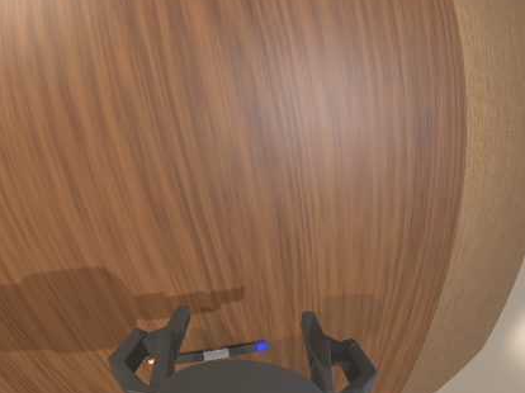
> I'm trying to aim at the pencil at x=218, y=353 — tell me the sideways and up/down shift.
Shift 2.1 cm left and 5.6 cm down.
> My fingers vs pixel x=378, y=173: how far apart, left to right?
About 9.8 cm right.
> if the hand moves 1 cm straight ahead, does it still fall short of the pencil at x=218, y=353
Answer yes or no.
Yes
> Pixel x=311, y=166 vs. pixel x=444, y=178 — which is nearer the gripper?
Pixel x=311, y=166 is nearer.
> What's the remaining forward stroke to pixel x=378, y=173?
6.0 cm from the fingertips.
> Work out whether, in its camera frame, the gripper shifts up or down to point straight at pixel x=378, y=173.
Should be up.
